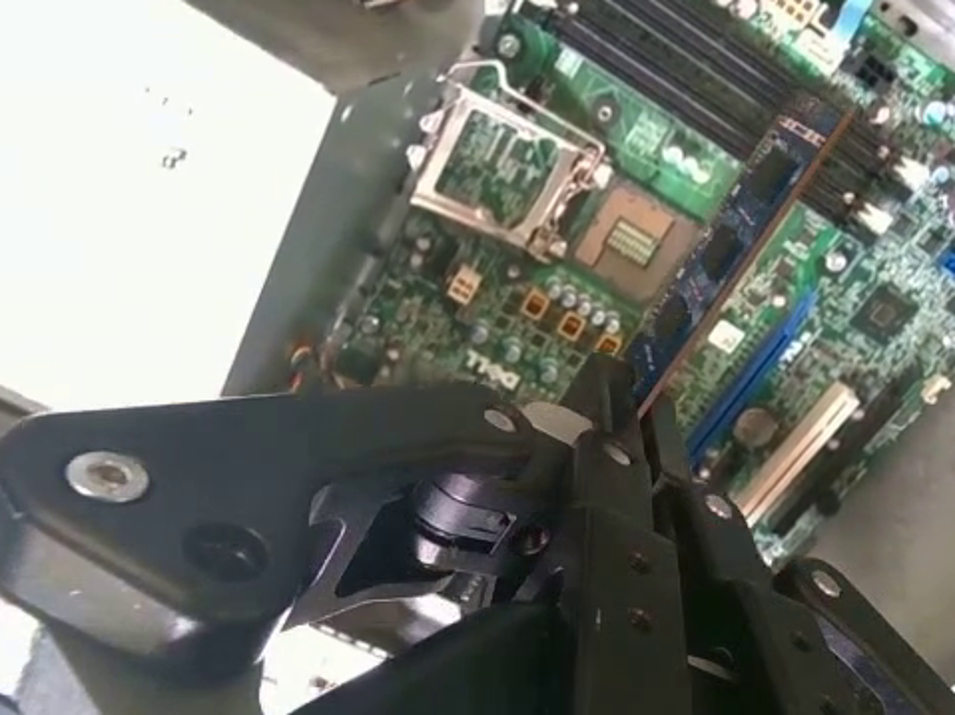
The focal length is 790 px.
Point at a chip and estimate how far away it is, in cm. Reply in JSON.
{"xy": [886, 311], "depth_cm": 34.4}
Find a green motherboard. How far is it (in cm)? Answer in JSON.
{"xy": [563, 198], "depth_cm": 32.0}
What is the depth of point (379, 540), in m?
0.103
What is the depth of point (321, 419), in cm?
9.3
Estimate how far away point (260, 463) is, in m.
0.082
